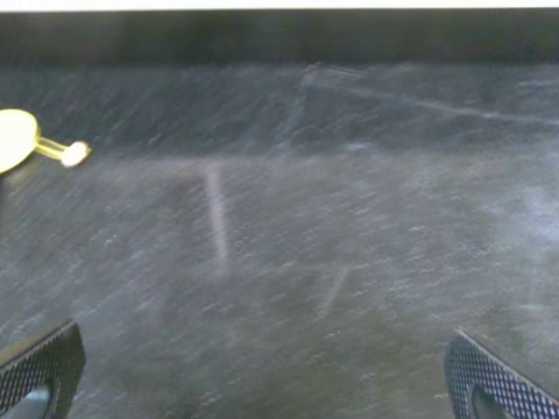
I need to know which of the point at (317, 70) and the point at (2, 205) is farther from the camera. Tell me briefly.

I think the point at (317, 70).

How far from the point at (2, 205) is the point at (317, 70)? Tell me briefly.

Straight line: 10.2 in.

Which is the far one, the point at (495, 218) or the point at (436, 97)? Tell me briefly.

Looks like the point at (436, 97).

What's the distance to the point at (424, 78) from the camera position? Tell me briefly.

I'd estimate 13.1 in.

I need the actual distance from the point at (327, 30) to the point at (424, 78), not the on-screen one. Tell me briefly.

Estimated: 3.7 in.

Along the viewing direction, how far away is the point at (366, 113)? Tell me briefly.

Depth: 12.0 in.

